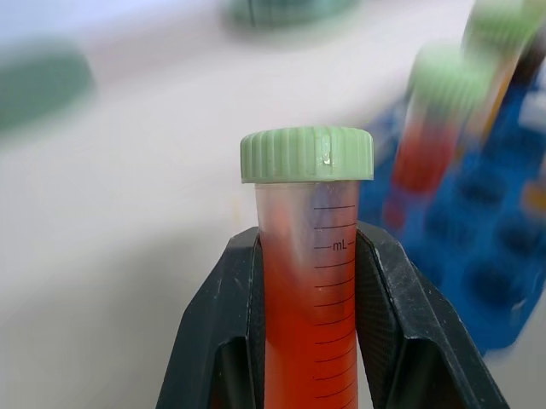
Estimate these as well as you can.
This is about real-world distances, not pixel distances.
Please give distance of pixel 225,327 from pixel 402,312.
3.2 cm
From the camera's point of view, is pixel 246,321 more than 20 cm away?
no
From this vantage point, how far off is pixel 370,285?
7.4 cm
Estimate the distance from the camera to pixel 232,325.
6.1 cm
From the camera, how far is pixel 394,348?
6.0 cm
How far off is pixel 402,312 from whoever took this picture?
6.1 cm
